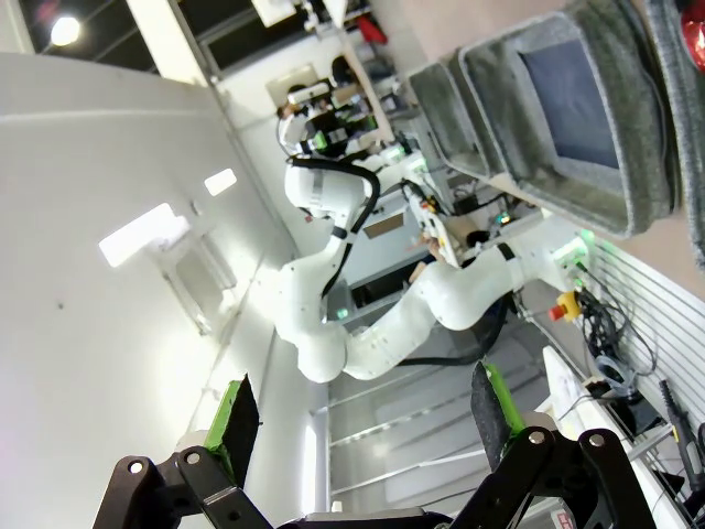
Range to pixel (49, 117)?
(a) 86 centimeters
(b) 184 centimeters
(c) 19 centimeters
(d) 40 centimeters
(b)
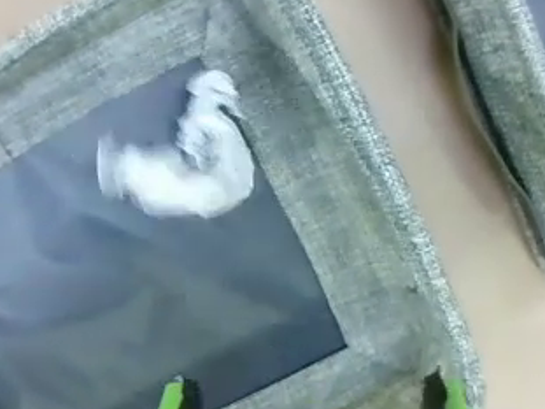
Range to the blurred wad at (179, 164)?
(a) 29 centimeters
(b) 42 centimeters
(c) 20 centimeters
(a)
